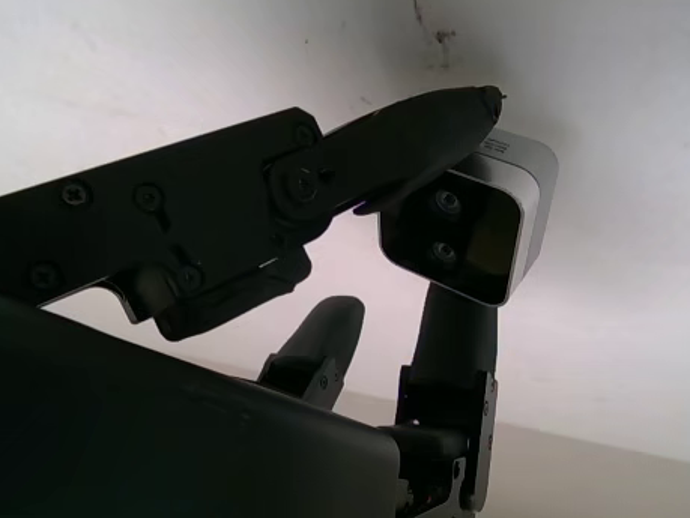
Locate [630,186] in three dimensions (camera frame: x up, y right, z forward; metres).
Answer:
(0.023, 0.092, 0.188)

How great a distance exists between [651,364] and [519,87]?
230mm

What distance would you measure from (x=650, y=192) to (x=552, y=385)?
0.250 metres

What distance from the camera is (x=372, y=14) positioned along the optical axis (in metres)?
0.152

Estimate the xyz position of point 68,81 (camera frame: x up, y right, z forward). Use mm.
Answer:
(63, -99, 215)

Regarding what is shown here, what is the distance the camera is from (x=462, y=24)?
0.483ft

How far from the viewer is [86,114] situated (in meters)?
0.233

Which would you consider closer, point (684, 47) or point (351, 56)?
point (684, 47)

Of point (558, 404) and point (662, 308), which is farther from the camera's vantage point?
point (558, 404)

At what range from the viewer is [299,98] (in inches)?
7.63

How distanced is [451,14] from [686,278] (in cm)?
15.4

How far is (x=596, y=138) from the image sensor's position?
17.2 centimetres

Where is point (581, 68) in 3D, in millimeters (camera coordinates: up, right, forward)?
(48, 60, 149)

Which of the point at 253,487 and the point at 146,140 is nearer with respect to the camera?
the point at 253,487

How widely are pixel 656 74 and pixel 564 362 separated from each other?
24.5cm

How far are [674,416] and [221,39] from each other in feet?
1.307

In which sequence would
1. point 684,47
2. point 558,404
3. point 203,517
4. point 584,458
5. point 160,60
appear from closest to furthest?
1. point 203,517
2. point 684,47
3. point 160,60
4. point 558,404
5. point 584,458

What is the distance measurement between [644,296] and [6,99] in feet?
0.903

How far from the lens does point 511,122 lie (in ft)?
0.580

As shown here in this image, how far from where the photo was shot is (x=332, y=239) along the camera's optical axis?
286mm

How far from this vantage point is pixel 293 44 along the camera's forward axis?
17.1 centimetres

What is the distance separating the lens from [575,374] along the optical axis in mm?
373

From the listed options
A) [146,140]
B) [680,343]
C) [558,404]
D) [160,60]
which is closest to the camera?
[160,60]
